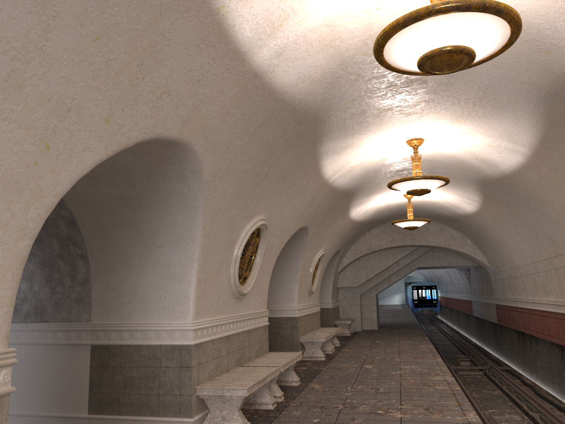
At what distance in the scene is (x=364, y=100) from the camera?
6209 mm

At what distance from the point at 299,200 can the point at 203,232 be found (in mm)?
3187

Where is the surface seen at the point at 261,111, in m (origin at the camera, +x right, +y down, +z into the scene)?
(-0.22, -1.04, 5.07)

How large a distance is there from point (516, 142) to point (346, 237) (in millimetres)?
8393

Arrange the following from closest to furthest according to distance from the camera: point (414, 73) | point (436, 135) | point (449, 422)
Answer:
point (414, 73)
point (449, 422)
point (436, 135)

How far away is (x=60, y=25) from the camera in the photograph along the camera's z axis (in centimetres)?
262

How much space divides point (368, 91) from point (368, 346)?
9221 mm

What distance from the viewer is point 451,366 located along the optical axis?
15649mm

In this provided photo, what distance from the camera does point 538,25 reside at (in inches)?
176

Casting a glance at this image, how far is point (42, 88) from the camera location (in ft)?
8.97

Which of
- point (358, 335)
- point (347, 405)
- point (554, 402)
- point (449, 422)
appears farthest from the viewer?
point (358, 335)

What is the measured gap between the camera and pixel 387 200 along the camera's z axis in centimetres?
1334

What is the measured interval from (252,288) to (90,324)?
2666 mm

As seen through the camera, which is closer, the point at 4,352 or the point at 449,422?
the point at 4,352

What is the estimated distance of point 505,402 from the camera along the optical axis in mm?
11554

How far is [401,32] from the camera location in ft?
10.8

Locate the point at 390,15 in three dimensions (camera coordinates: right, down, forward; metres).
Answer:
(0.98, -1.78, 4.43)

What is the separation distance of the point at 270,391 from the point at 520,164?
540 cm

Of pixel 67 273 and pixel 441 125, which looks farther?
pixel 441 125

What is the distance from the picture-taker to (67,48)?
2737mm

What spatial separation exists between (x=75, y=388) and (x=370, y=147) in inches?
220

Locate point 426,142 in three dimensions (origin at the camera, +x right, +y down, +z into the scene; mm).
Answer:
(2468, -1189, 8401)
